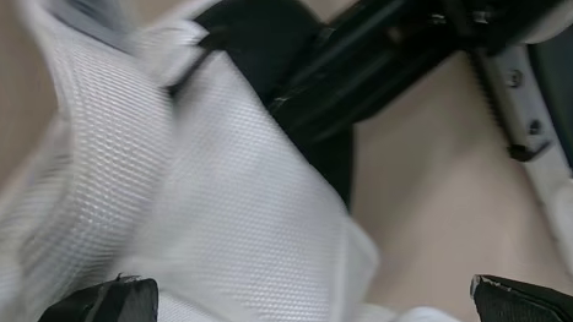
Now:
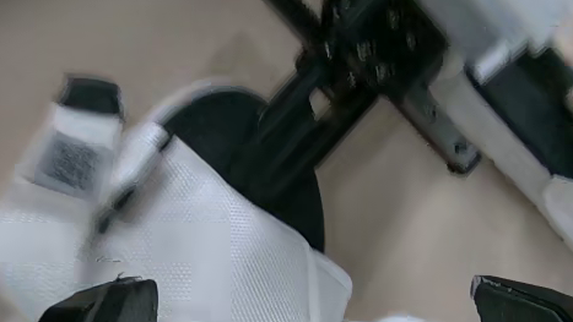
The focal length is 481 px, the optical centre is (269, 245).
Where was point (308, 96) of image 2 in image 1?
[387, 29]
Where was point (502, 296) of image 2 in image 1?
on the gripper
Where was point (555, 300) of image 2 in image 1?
on the gripper
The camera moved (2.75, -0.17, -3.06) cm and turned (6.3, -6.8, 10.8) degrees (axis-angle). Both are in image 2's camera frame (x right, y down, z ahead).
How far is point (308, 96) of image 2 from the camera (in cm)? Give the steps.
In image 1: (387, 29)
Lens distortion: small
With the camera's turn undone = (387, 29) rotated by (-6.3, 6.8, -10.8) degrees = (405, 61)
Disparity in x = 405 - 308 = 97 px
Pixels from centre = 405 - 269 = 136 px
Depth = (focal length * move right - pixels from centre * move ahead) / disparity = (481 * 2.75 - 136 * (-3.06)) / 97 = (1322.75 - (-416.16)) / 97 = 1738.91 / 97 = 17.9 cm
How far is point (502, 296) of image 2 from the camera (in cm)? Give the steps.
In image 1: it moves with the camera, so can't triangulate
Depth ~ 9.3 cm
